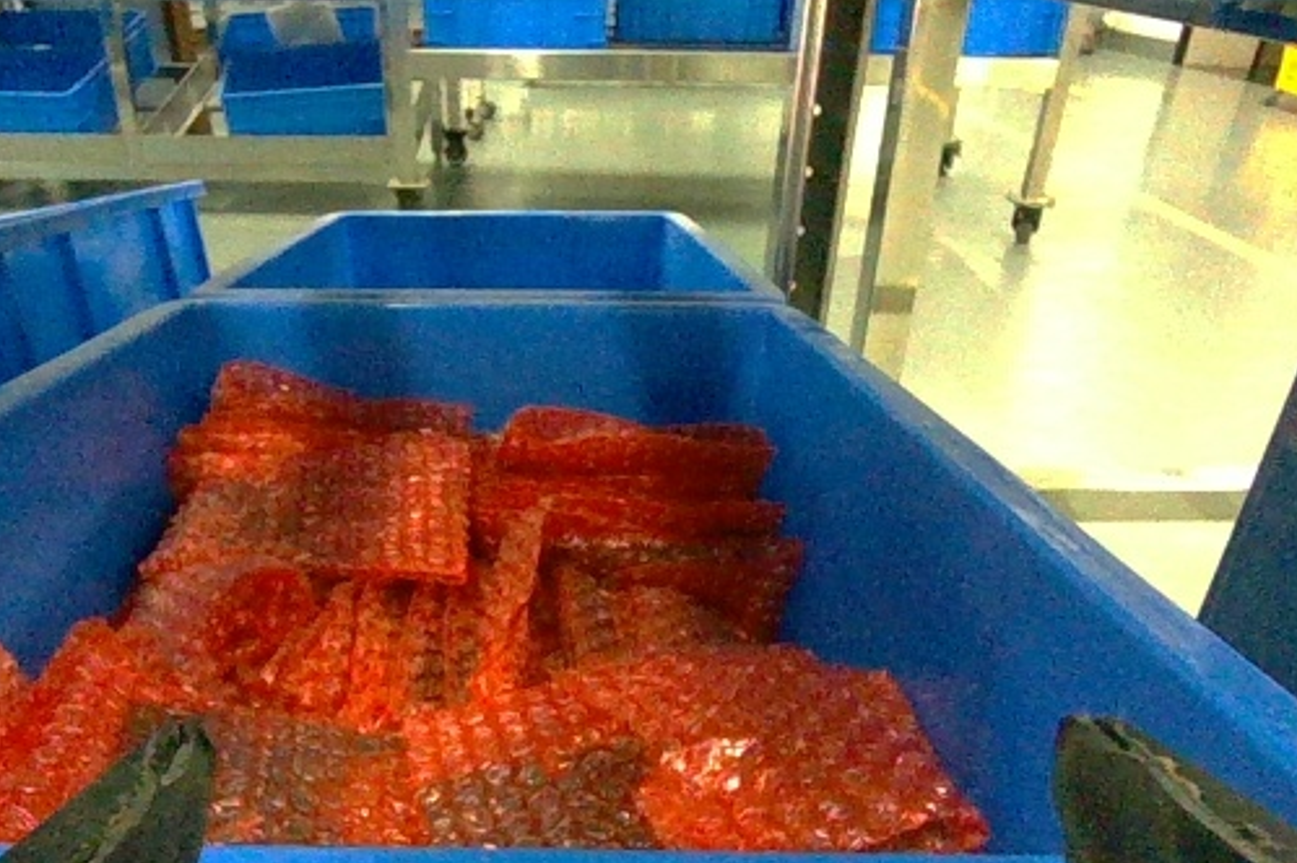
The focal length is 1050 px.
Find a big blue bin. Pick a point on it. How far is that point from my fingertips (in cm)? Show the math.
Where the fingertips would meet: pixel (625, 765), depth ≈ 10.1 cm
Big blue bin: pixel (604, 253), depth ≈ 102.9 cm
Forward = object depth - fingertip depth = 102.9 - 10.1 = 92.8 cm
Right of the fingertips ≈ 6.1 cm
Down from the fingertips ≈ -29.5 cm
Total distance = √(forward² + right² + down²) = √(92.8² + 6.1² + (-29.5)²) = 97.6 cm
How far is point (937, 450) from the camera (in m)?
0.340
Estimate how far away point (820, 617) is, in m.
0.463
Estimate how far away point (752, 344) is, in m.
0.588
